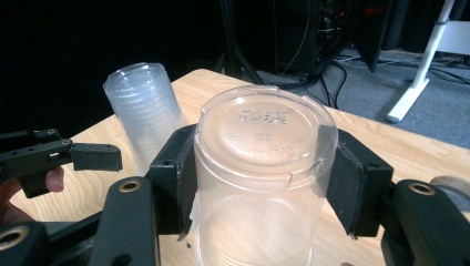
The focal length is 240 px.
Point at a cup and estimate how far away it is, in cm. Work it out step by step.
Position in the image: (266, 135)
Opposite edges: (197, 175), (329, 175)
Size in pixels = 329 − 197 = 132 px
Real size ≈ 4.5 cm
Distance = focal length × real size / size in pixels = 240 × 4.5 / 132 = 8.2 cm
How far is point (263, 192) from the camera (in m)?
0.074
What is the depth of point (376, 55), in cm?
139.0
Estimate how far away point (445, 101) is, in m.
1.330
